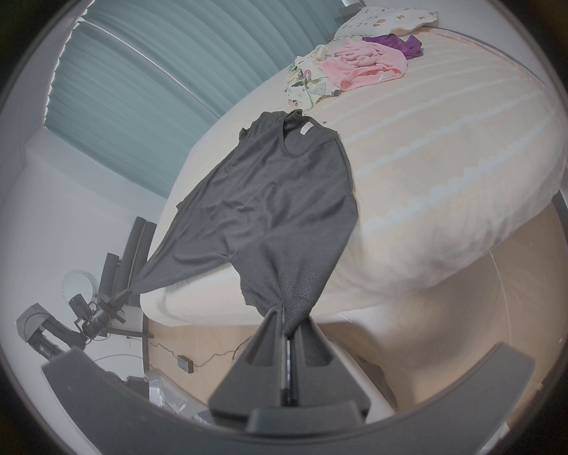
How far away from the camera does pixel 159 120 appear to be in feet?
3.90

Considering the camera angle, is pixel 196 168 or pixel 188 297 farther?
pixel 196 168

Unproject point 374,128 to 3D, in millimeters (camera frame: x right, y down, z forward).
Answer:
(147, -161, 202)

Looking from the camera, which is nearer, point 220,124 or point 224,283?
point 224,283

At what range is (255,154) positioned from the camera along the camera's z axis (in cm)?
36.5

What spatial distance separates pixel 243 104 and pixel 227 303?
3.617 ft

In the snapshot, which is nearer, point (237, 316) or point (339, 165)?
point (339, 165)

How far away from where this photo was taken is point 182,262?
0.33m

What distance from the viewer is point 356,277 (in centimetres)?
15.5

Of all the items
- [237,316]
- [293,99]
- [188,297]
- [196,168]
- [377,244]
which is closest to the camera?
[377,244]

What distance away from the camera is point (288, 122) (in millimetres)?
302

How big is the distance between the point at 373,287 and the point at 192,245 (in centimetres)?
37.6

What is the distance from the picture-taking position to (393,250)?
140 millimetres

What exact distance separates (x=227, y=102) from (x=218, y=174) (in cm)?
144.2

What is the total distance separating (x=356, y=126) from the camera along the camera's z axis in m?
0.22

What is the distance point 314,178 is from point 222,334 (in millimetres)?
947

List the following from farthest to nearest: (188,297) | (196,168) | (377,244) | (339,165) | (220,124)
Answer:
1. (220,124)
2. (196,168)
3. (188,297)
4. (339,165)
5. (377,244)

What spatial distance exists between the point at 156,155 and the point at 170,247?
6.462 ft

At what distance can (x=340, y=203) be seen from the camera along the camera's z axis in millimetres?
170

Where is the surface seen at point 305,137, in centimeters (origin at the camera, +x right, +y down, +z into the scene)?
(4.3, -18.0, 28.1)

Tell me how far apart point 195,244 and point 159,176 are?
2.29 m

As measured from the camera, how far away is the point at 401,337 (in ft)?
1.11

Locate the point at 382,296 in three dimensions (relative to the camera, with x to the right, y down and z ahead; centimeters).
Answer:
(11.9, 8.2, 15.7)
